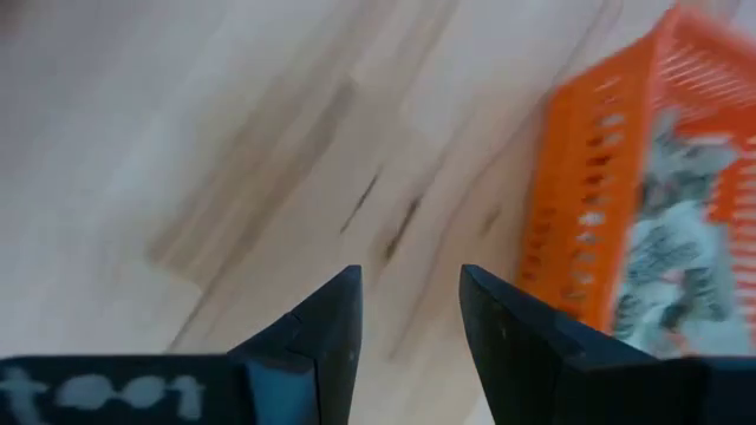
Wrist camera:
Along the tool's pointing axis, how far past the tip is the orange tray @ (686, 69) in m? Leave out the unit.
0.061

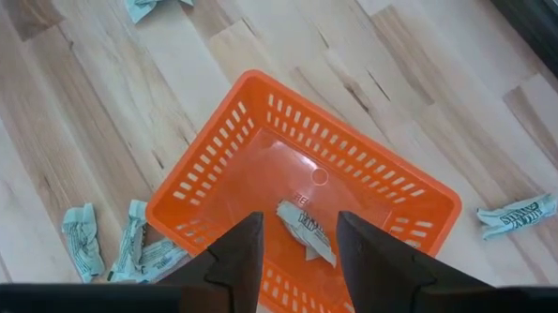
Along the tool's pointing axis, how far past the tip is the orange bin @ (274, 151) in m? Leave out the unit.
0.132

